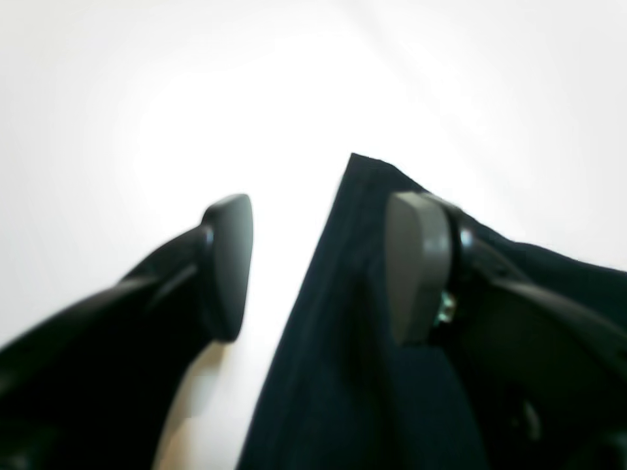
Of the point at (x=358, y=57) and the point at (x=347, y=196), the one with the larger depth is the point at (x=358, y=57).
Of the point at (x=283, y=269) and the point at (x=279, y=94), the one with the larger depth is the point at (x=279, y=94).
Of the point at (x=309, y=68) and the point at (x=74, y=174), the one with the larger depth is the point at (x=309, y=68).
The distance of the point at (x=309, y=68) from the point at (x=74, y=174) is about 14.1 centimeters.
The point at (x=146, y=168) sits 18.5 centimeters from the camera.
